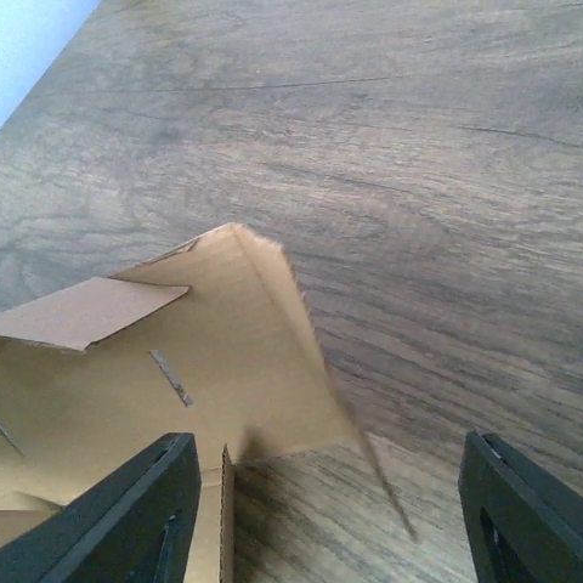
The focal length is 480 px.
Query: Please estimate how far the box near (x=193, y=340) lies ahead of the gripper tips along its pointing axis. Report lengths in centimeters.
Result: 8.7 cm.
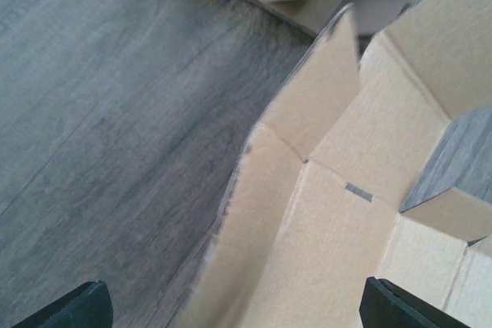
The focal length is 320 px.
Query: Please estimate how far the box near (x=339, y=148) lies ahead of the gripper tips along its pointing axis. Report lengths in centimeters.
Result: 6.5 cm.
